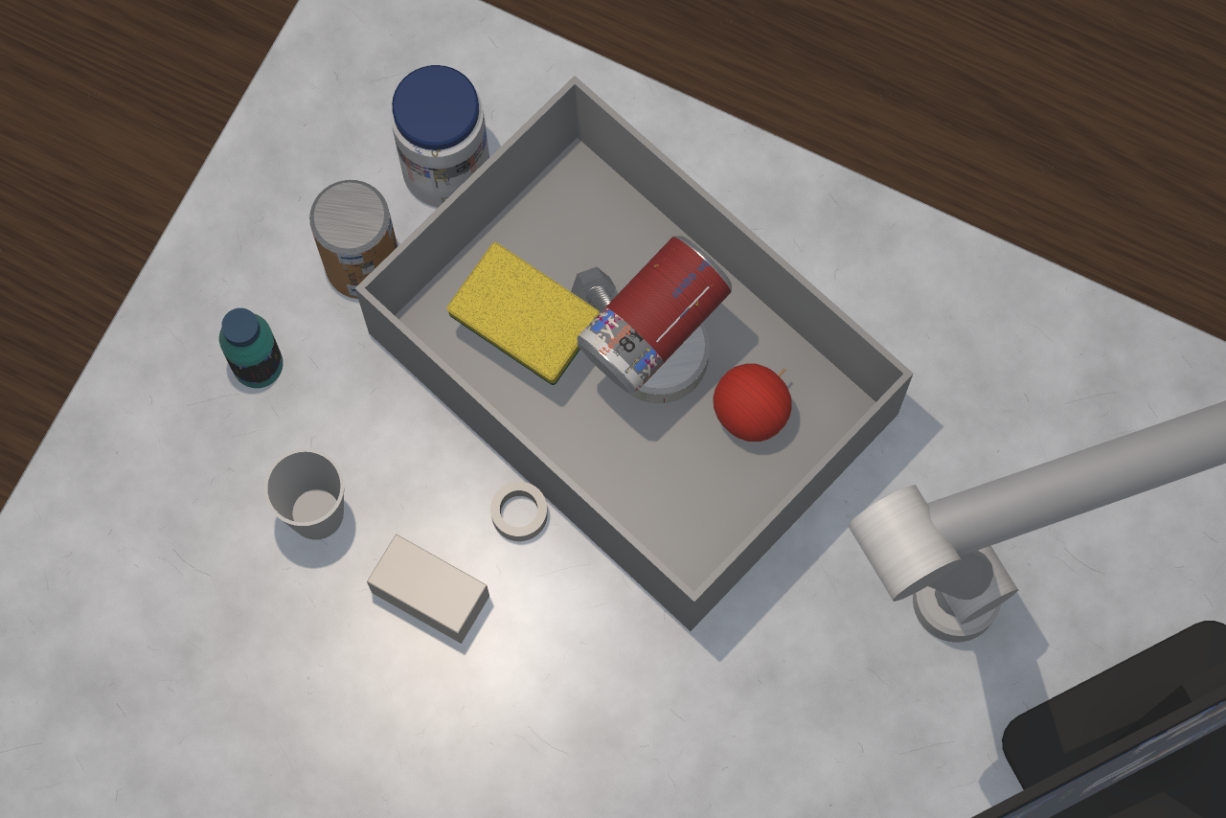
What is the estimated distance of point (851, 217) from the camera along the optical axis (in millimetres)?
2226

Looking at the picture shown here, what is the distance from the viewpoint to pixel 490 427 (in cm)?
210.0

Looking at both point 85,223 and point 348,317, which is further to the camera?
point 85,223

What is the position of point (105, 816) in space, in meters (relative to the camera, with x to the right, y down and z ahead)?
(-0.415, 0.333, 2.082)

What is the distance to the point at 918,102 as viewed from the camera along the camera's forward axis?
3.023m

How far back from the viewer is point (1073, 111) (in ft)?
9.904

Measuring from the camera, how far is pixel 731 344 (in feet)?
7.188

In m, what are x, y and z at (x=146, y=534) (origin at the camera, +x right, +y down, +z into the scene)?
(-0.394, 0.106, 2.149)

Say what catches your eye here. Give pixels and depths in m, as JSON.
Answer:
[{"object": "can", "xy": [351, 233], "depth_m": 2.094}, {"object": "sponge", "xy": [522, 312], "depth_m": 2.127}]

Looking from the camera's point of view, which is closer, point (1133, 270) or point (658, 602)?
point (658, 602)

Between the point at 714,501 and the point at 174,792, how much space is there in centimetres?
50.8

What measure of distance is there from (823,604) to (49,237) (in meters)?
1.246

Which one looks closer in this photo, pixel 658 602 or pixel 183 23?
pixel 658 602

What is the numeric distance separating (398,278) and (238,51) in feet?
3.282

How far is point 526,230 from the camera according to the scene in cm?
222.1

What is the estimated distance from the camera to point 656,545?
2.141 meters

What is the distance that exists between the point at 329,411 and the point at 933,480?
51.8 cm

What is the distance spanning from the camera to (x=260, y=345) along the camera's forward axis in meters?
2.106
